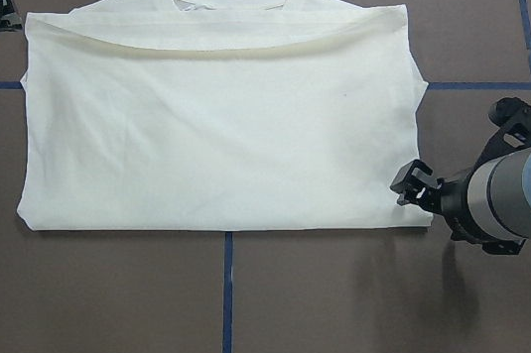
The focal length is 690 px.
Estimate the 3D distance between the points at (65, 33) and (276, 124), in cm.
30.2
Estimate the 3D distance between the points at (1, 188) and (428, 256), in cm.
52.3
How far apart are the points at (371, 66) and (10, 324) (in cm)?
54.1
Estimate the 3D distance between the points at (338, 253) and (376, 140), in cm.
14.6
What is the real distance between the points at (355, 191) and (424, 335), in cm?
18.1
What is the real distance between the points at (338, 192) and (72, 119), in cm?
33.7
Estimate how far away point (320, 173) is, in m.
0.841
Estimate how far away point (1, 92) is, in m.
0.894
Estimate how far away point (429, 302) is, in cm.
80.1
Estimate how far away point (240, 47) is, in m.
0.903
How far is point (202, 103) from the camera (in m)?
0.885
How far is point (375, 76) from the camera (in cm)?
88.9
